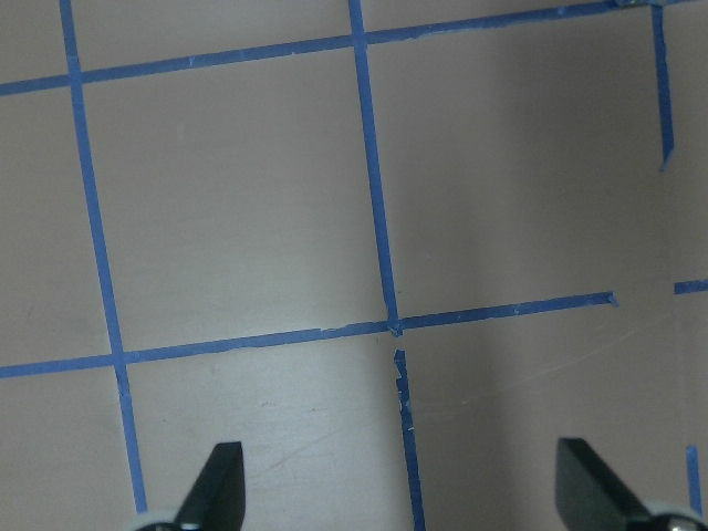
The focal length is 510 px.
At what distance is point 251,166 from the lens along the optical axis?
0.431m

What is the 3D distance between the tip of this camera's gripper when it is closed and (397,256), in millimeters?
282

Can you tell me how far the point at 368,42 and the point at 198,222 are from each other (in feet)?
0.677

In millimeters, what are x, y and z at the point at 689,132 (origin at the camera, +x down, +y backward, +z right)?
(-112, -421, 274)

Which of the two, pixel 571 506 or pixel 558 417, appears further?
pixel 558 417

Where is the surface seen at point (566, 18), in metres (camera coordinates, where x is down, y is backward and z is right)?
(-0.203, -0.418, 0.171)

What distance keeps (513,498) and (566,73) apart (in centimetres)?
36.2

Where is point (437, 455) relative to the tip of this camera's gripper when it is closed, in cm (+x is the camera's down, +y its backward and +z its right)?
(10.5, -28.4, 5.7)

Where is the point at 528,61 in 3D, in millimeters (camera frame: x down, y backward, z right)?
(-169, -421, 140)

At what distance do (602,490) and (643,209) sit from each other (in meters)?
0.373

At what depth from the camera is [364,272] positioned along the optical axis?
1.427 feet

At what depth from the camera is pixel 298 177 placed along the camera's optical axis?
431mm

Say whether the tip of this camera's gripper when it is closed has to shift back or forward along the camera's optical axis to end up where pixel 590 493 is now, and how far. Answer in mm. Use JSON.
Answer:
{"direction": "back", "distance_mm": 37}

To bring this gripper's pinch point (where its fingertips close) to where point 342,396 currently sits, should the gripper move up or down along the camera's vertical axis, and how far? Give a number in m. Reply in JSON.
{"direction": "down", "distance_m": 0.054}

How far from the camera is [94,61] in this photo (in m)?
0.427

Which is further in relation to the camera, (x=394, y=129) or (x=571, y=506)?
(x=394, y=129)

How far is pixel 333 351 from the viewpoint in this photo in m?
0.440

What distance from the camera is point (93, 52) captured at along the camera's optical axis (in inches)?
16.79

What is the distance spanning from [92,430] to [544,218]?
0.430 meters

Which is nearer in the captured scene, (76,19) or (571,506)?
(571,506)

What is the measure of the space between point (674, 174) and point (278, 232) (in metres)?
0.333

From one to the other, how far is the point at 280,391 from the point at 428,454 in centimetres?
13.9

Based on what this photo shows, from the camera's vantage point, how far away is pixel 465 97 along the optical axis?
424mm

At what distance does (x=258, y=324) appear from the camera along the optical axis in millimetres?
439

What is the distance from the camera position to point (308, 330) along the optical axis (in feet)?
1.440
